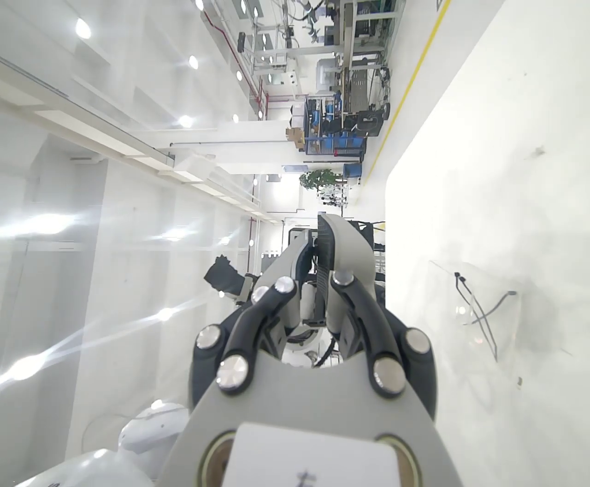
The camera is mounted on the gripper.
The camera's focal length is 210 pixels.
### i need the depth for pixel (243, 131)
205.6 in

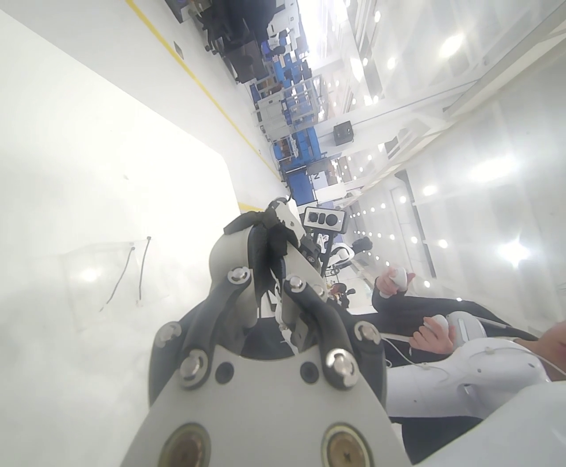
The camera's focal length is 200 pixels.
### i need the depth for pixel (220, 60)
131.4 in

